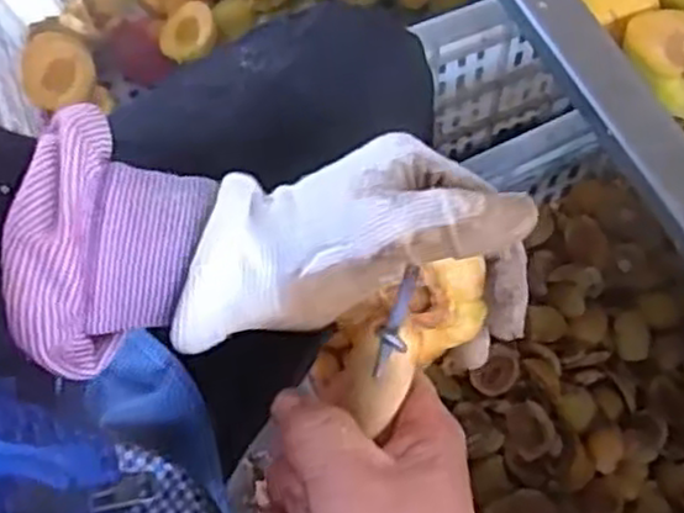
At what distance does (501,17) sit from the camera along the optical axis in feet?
1.927

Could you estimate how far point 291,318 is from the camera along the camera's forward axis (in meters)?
0.319

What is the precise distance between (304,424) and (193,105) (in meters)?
0.144

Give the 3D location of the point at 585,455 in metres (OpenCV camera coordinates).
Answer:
(0.160, 0.130, 0.550)

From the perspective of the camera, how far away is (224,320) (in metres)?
0.316

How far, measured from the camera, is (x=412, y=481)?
276 millimetres

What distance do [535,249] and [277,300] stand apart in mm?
349

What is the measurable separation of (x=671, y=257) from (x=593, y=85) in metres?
0.303

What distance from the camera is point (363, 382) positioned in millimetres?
301

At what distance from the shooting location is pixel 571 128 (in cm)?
54.3

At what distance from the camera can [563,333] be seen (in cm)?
59.3

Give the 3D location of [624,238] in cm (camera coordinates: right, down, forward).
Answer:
(20.8, -1.3, 60.3)

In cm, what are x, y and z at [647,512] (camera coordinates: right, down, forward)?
(19.8, 16.6, 54.2)

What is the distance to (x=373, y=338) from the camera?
30.5cm

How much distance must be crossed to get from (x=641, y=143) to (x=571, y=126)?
213 mm

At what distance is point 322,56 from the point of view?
351 mm
